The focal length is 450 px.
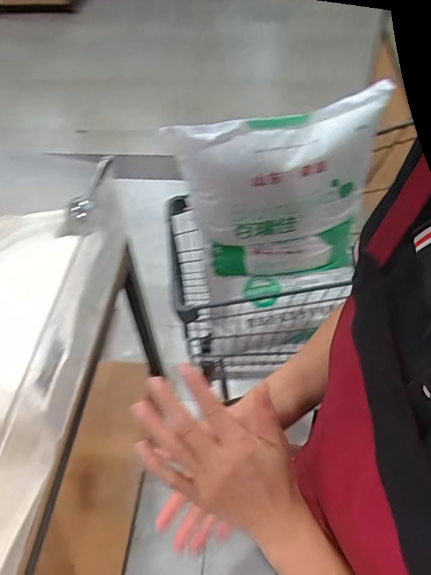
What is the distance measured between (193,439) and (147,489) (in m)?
1.082

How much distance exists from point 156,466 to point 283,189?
671mm

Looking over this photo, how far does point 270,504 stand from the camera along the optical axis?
0.345 meters

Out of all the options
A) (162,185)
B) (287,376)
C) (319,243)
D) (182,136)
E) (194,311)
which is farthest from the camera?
(162,185)

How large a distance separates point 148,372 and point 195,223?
0.586 metres

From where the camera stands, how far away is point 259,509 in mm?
344

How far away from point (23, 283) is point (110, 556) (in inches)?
32.04

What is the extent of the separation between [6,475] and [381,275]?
2.119 feet

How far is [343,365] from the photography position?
1.155ft

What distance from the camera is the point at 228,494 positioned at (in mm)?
346

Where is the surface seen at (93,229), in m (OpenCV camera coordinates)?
(-0.231, -0.110, 0.852)

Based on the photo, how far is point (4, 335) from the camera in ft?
2.782

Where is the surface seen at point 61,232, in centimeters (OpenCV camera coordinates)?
(-31.1, -11.2, 90.7)

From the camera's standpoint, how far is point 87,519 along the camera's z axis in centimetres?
123.6

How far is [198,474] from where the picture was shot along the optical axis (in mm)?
342

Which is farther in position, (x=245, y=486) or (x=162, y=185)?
(x=162, y=185)

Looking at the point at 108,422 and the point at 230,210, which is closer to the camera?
the point at 230,210

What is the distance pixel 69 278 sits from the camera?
75.7 centimetres

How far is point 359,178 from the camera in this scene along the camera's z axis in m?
0.979

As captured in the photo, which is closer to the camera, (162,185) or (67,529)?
(67,529)

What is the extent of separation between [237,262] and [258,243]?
76mm

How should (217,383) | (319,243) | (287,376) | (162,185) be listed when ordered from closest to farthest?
1. (287,376)
2. (319,243)
3. (217,383)
4. (162,185)

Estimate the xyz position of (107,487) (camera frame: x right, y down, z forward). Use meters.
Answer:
(-0.307, 0.567, 1.274)
